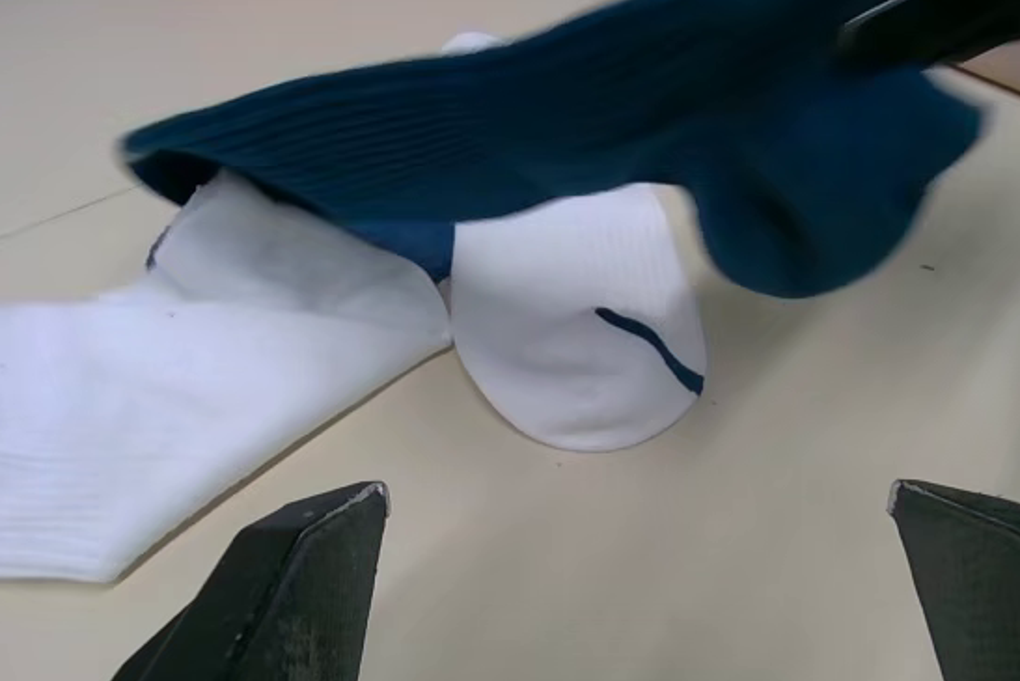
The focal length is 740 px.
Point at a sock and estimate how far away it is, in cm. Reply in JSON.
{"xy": [670, 84], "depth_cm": 13.4}
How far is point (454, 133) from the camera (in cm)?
14.9
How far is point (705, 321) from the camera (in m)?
0.253
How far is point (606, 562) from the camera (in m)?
0.191
